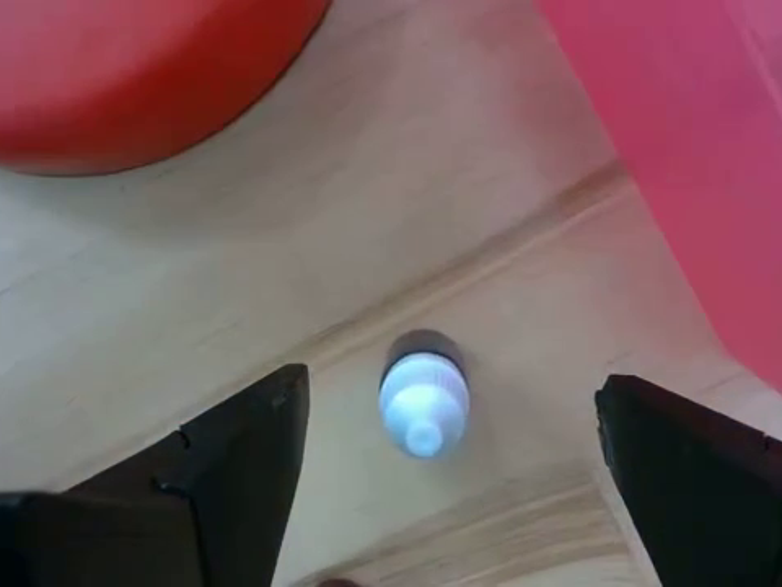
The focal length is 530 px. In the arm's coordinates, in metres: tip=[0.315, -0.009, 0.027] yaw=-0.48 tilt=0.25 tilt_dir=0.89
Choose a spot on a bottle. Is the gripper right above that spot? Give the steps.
Bottle: at (426, 401)
Spot straight below the gripper: (456, 386)
Gap right in the picture ≈ -0.007 m
Gap up in the picture ≈ -0.002 m
Picture right, in the arm's axes = (cos(yaw), sin(yaw)) = (cos(-0.48), sin(-0.48)) = (0.887, -0.462)
Picture up, in the arm's axes = (-sin(yaw), cos(yaw)) = (0.462, 0.887)
Move = gap right × picture right + gap up × picture up = -0.007 × (0.887, -0.462) + (-0.002) × (0.462, 0.887) = (-0.007, 0.001) m
New position = tip + move = (0.315, -0.009) + (-0.007, 0.001) = (0.308, -0.008) m
Distance to move = √((-0.007)² + 0.001²) = 0.007 m
Lined up (within 0.02 m)? 0.007 < 0.02, so yes
